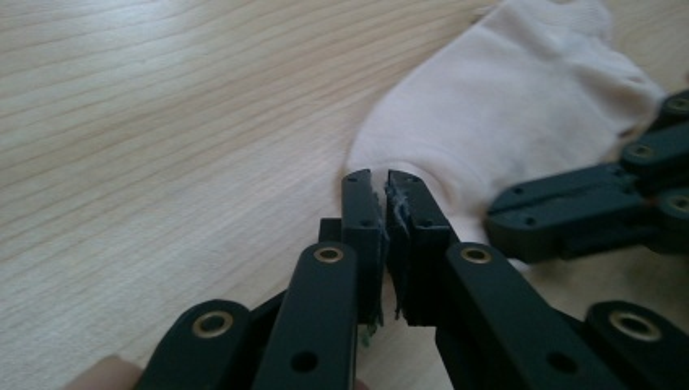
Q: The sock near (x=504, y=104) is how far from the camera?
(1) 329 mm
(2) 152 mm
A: 2
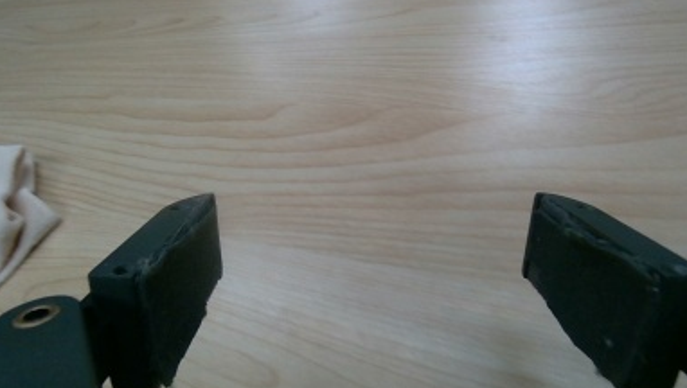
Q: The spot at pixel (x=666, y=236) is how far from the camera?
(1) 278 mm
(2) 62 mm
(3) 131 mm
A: 3
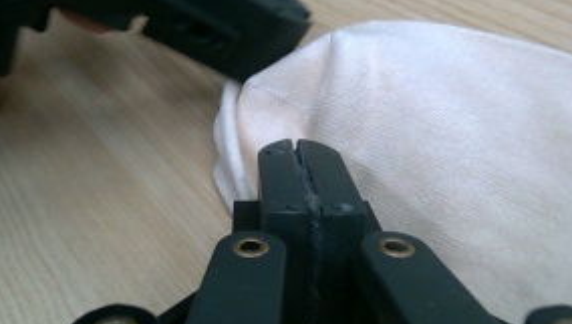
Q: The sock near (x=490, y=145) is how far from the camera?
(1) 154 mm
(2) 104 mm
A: 2
